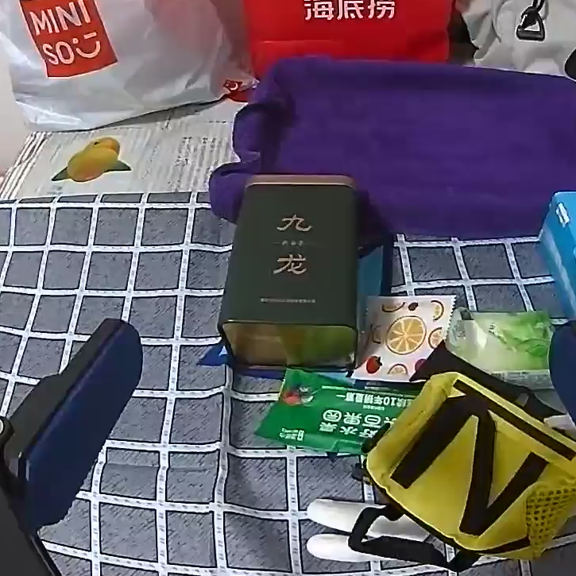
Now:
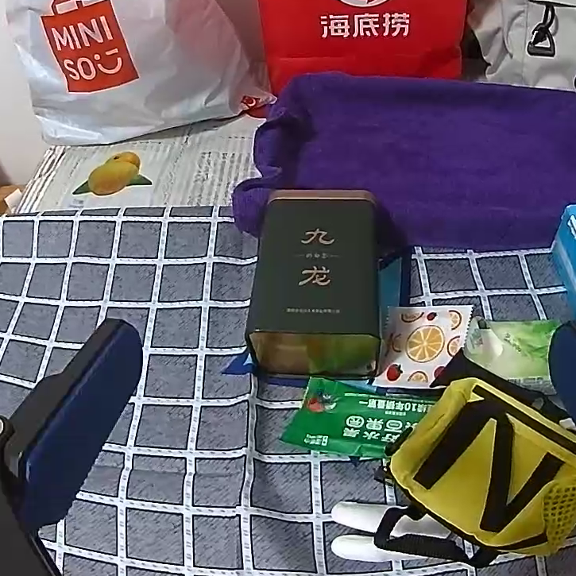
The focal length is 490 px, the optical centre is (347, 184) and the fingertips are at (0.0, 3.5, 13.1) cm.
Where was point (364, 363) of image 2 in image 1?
[342, 355]
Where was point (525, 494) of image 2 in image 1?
[507, 496]
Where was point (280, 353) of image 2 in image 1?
[256, 343]
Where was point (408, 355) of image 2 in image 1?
[388, 347]
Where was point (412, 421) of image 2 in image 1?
[390, 416]
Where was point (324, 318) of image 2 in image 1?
[300, 309]
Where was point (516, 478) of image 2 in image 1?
[497, 479]
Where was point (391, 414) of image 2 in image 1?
[369, 408]
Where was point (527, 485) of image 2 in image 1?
[509, 486]
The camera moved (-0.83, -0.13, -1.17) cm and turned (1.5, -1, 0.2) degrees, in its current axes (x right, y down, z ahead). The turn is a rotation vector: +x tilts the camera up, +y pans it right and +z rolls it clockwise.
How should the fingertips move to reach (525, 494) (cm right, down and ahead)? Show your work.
Same point in image 1: (507, 496)
Lens distortion: too large to triangulate
Depth by eye ≈ 19.3 cm
Right of the camera ≈ 8.7 cm
Down from the camera ≈ 15.2 cm
Offset = (right, down, depth) − fingertips = (8.7, 15.2, 19.3) − (0.0, 3.5, 13.1) = (8.7, 11.7, 6.2) cm
Would closing now pinch that exact spot? no
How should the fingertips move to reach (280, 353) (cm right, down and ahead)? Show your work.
Same point in image 1: (256, 343)
Lens distortion: too large to triangulate
Depth by eye ≈ 28.6 cm
Right of the camera ≈ -4.1 cm
Down from the camera ≈ 10.3 cm
Offset = (right, down, depth) − fingertips = (-4.1, 10.3, 28.6) − (0.0, 3.5, 13.1) = (-4.1, 6.8, 15.5) cm
Would closing now pinch that exact spot? no
